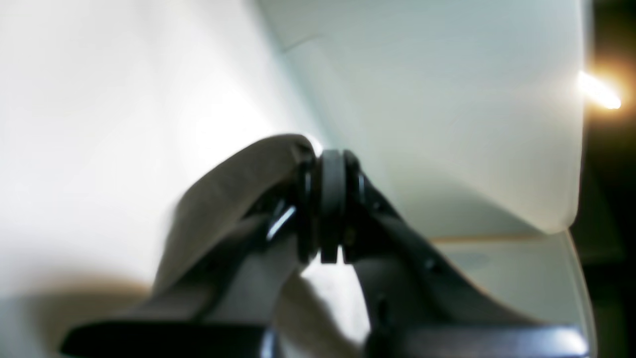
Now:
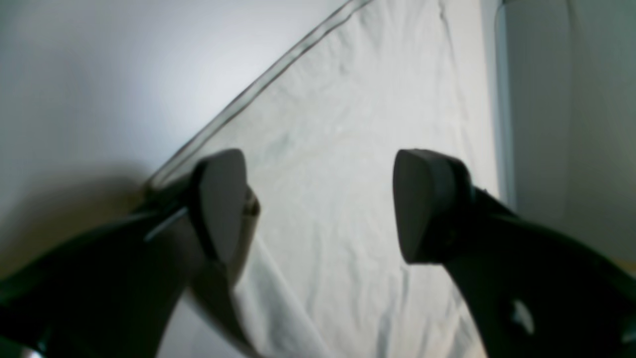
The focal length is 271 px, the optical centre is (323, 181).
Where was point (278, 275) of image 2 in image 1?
out of view
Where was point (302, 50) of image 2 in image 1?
out of view
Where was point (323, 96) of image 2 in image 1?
out of view
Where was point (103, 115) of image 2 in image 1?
out of view
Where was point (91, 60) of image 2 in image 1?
out of view
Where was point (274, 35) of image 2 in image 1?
out of view
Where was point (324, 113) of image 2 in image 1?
out of view
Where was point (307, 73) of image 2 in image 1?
out of view
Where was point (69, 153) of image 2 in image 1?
out of view
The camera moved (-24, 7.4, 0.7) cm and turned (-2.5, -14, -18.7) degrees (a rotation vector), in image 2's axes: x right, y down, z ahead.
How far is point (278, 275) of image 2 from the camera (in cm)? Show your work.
Match in image 1: out of view, so can't triangulate
Depth ~ 20.3 cm
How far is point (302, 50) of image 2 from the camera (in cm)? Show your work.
Match in image 1: out of view, so can't triangulate
Depth ~ 20.3 cm
